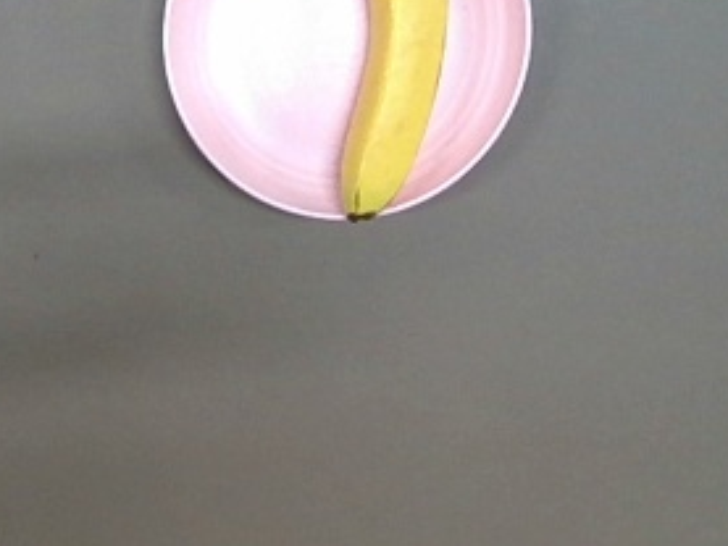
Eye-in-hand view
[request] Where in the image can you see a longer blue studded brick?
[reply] I can't find the longer blue studded brick in this picture.
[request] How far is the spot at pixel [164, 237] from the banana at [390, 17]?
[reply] My estimate is 7.2 inches.
